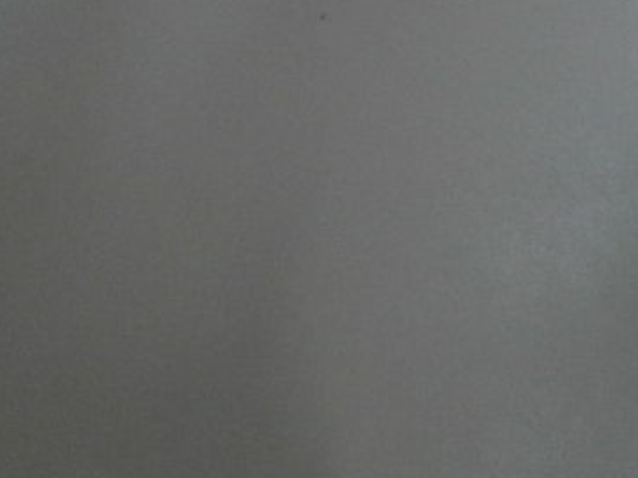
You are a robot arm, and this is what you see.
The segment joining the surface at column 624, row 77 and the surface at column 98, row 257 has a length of 0.22 m.
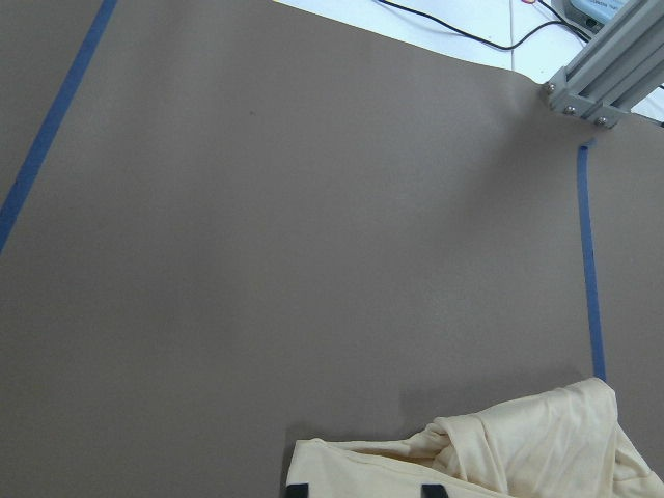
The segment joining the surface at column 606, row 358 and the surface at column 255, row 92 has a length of 0.32 m.
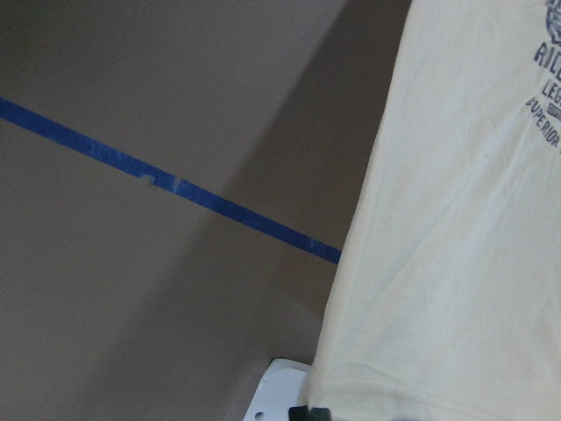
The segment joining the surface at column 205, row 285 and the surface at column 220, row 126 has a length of 0.10 m.
